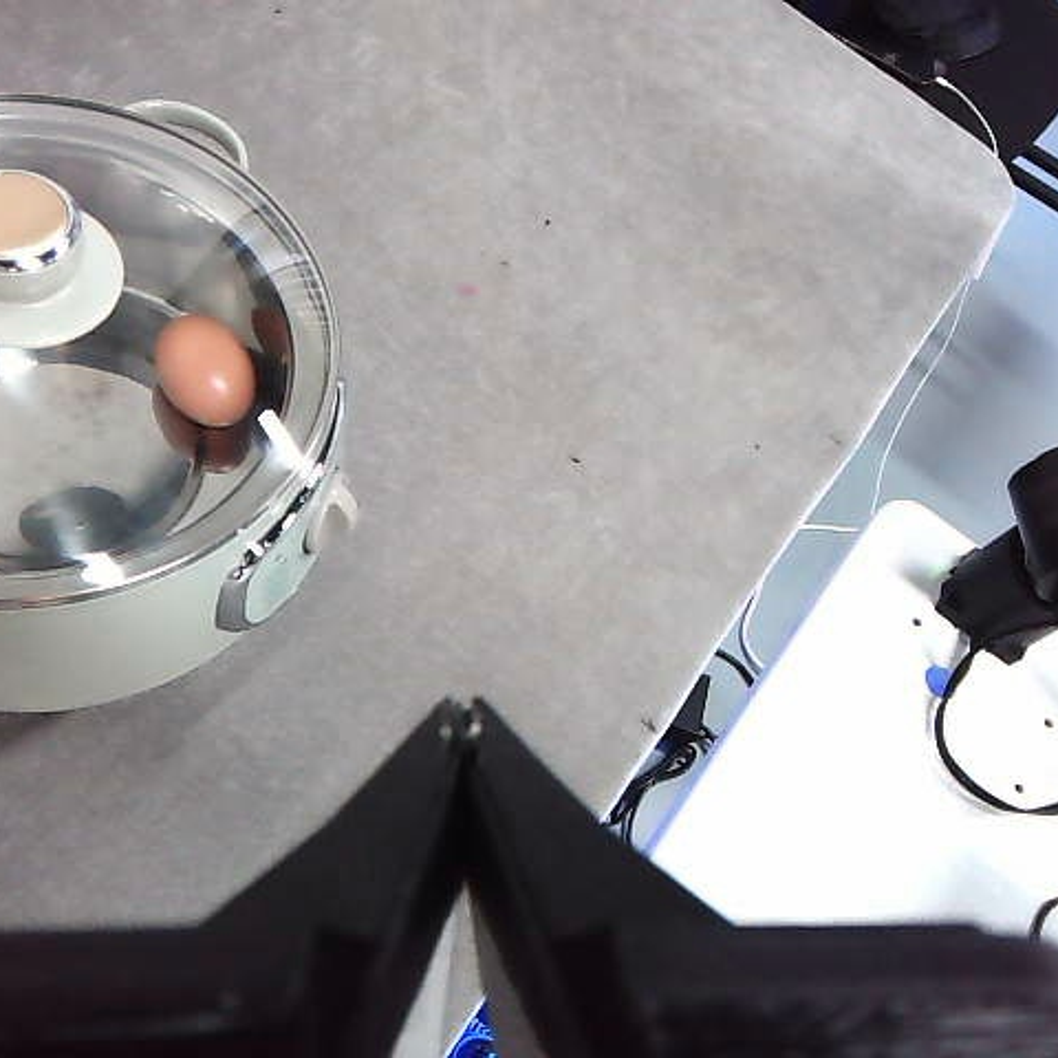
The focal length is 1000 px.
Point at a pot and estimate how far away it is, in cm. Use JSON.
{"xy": [73, 642], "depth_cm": 36.0}
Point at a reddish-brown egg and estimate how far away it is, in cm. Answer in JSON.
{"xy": [203, 369], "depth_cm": 45.3}
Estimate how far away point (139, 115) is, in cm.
43.3
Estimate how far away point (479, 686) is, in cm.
51.1
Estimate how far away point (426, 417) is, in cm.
57.8
